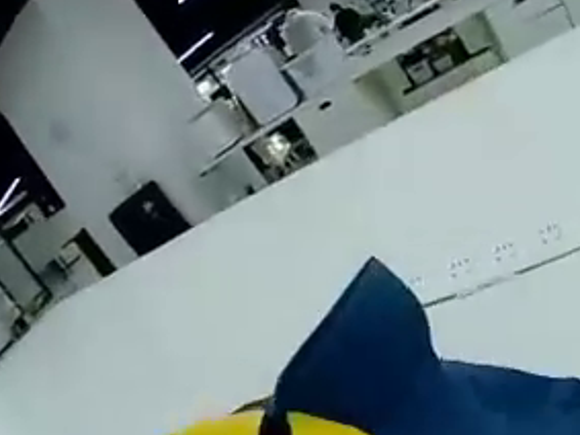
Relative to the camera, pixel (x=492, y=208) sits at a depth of sixteen inches.
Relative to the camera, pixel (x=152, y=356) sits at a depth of twenty-four inches.
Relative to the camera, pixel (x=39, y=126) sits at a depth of one hundred eight inches.
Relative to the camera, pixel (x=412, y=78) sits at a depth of one hundred seventy-four inches.
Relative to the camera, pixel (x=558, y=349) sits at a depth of nine inches.
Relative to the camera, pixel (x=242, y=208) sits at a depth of forty-three inches.
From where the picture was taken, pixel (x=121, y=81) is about one hundred six inches away.
